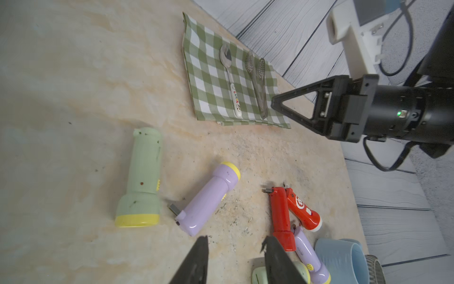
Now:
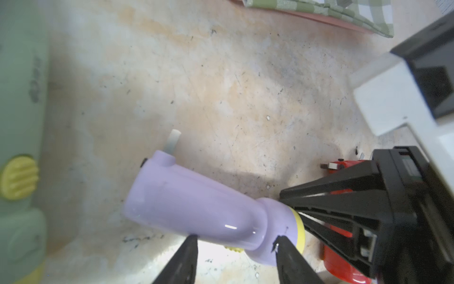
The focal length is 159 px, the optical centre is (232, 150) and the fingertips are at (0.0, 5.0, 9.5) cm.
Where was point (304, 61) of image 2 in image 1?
[248, 142]
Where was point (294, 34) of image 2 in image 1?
[242, 131]
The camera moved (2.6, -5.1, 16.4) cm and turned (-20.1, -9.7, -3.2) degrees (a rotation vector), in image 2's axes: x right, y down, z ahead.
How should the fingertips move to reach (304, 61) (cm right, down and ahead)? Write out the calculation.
Match in image 1: (248, 142)
Lens distortion: small
With the camera's turn undone = (248, 142) rotated by (20.1, 9.7, 3.2) degrees = (281, 83)
Shift in x = 281 − 304 = -23 px
Pixels from centre = 281 − 232 = 49 px
Depth = (focal length × move right − pixels from centre × move ahead) ÷ shift = (159 × 2.6 − 49 × 16.4) ÷ (-23) = (413.4 − 803.6) ÷ (-23) = -390.2 ÷ (-23) = 17.0 cm
Right of the camera ≈ 7.7 cm
Down from the camera ≈ -8.9 cm
Offset = (right, down, depth) − fingertips = (7.7, -8.9, 17.0) − (0.0, 5.0, 9.5) = (7.7, -13.9, 7.5) cm
Between the fingers? no
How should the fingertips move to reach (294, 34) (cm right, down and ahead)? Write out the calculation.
Match in image 1: (242, 131)
Lens distortion: small, but non-square pixels can throw off triangulation
Estimated depth ≈ 17.1 cm
Right of the camera ≈ 6.7 cm
Down from the camera ≈ -11.7 cm
Offset = (right, down, depth) − fingertips = (6.7, -11.7, 17.1) − (0.0, 5.0, 9.5) = (6.7, -16.7, 7.6) cm
Between the fingers? no
